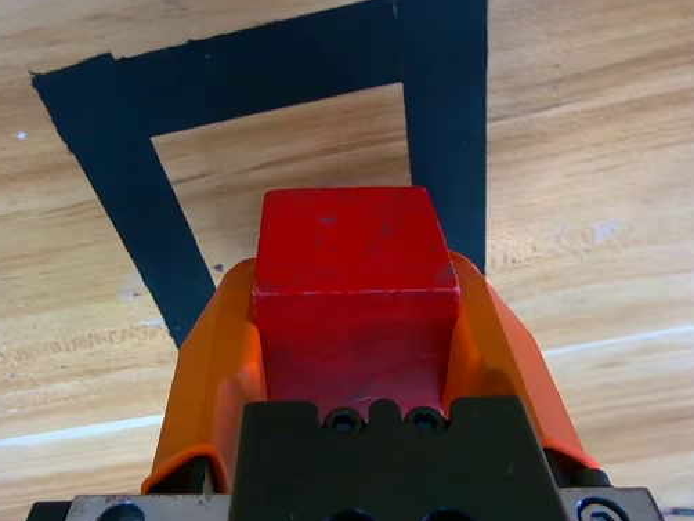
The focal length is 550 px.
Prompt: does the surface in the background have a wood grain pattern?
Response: yes, it has a visible wood grain.

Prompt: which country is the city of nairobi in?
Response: kenya

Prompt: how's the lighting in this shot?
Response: bright and fairly even

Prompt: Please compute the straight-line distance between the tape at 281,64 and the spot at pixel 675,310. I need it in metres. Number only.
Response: 0.157

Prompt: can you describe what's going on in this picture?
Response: a gripper with two orange fingers has a red block between them, seen from above. below is a light wood-grain surface with strips of dark tape forming an angular outline. part of the gripper's dark body with some bolts shows at the bottom.

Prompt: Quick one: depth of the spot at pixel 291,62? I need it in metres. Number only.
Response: 0.122

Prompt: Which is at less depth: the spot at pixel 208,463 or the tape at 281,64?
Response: spot at pixel 208,463

